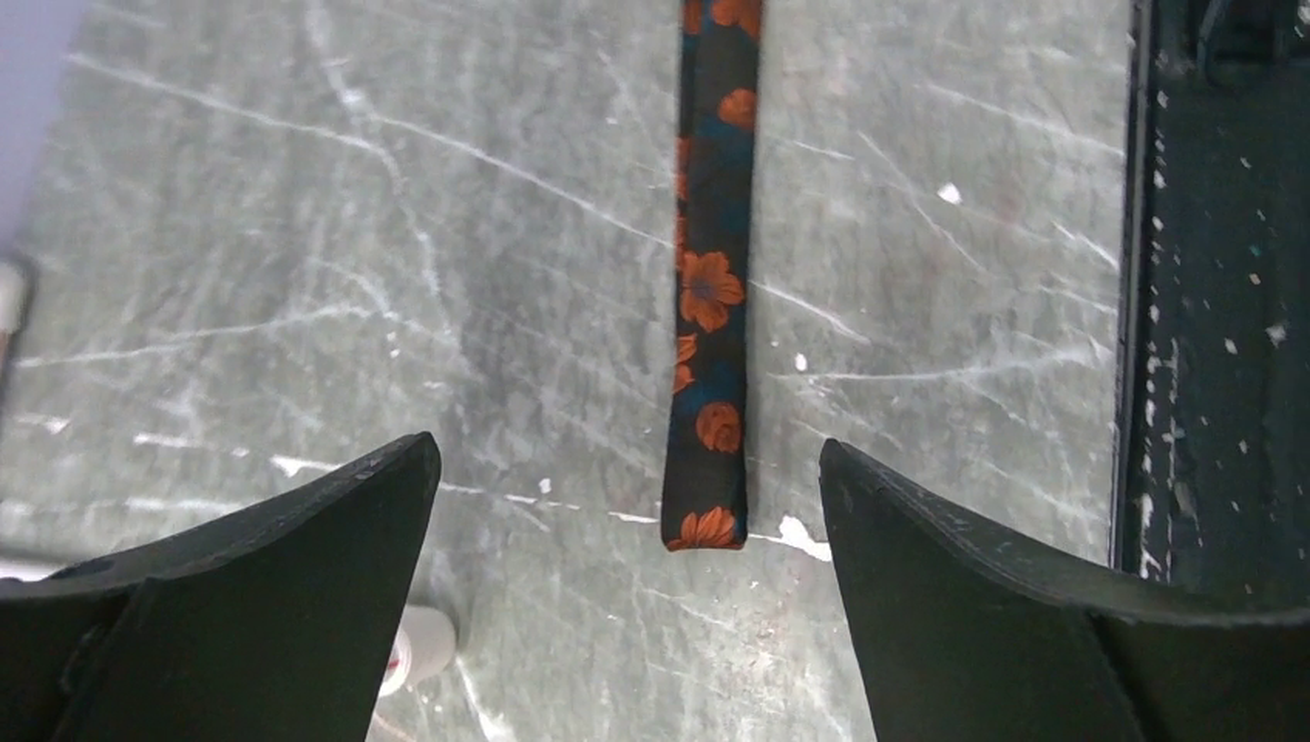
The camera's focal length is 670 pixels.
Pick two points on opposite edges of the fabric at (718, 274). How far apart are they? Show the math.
Physical span ≈ 3.4 cm
Edges: (676, 273), (746, 276)
Span in the image = sqrt((746 - 676)^2 + (276 - 273)^2) = 70 px
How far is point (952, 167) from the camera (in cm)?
31.8
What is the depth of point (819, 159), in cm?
33.6
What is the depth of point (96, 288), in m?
0.455
